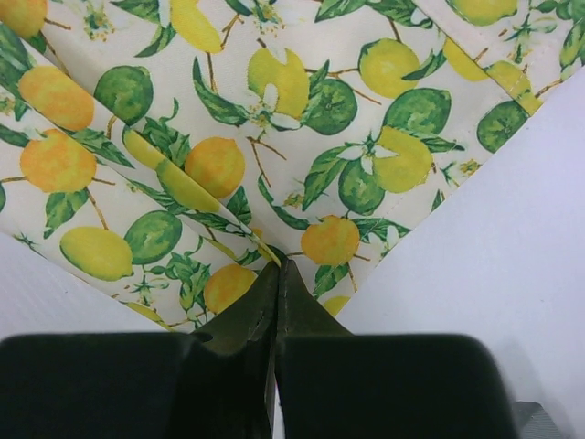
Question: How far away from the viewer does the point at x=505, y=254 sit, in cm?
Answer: 16.2 cm

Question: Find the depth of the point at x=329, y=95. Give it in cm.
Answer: 13.0 cm

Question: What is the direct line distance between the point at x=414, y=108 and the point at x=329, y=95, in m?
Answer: 0.033 m

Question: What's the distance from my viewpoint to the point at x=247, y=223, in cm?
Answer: 14.2 cm

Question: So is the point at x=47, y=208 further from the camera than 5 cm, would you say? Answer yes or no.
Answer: Yes

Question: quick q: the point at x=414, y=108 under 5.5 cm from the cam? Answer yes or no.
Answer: No

